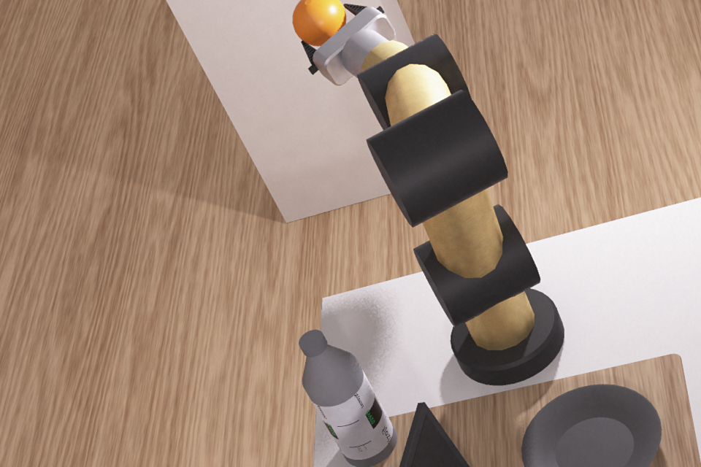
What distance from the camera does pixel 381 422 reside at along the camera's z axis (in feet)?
5.43

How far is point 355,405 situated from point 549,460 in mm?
227

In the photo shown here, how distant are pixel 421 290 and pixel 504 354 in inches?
8.72

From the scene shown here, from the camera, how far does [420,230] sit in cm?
295.1

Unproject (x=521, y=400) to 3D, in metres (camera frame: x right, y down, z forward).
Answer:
(0.202, 0.197, 1.664)

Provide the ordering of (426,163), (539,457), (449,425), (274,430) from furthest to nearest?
(274,430)
(449,425)
(539,457)
(426,163)

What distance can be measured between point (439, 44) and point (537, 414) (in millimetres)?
486

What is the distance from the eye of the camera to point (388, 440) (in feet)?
5.48

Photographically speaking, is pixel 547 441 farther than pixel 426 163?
Yes

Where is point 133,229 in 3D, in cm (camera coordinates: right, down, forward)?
(-51.4, -0.9, 334.5)

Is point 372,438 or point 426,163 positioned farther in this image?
point 372,438

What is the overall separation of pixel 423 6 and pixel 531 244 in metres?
1.84

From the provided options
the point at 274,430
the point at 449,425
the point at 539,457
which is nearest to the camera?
the point at 539,457

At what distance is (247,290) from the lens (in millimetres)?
3019

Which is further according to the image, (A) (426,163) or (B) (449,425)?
(B) (449,425)

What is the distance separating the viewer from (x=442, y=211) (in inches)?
58.84

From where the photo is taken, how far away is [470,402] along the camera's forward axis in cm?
169.3

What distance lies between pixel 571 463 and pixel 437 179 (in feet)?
1.22

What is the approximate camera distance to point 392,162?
143.3 cm

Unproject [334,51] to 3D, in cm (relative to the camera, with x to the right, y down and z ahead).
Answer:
(-2.2, -24.5, 190.0)

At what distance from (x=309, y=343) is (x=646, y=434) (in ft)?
1.26

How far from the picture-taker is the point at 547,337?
65.95 inches

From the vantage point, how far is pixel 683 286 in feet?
5.59
